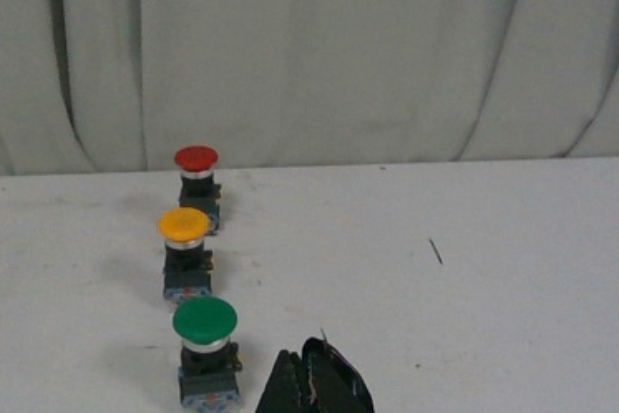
**How wide is the green button at pixel (206, 319), so I know how far to open the claw?**
Close to 3.8 centimetres.

**Given the green button at pixel (206, 319) and the yellow cap, return the one closer to the camera.**
The green button, I think.

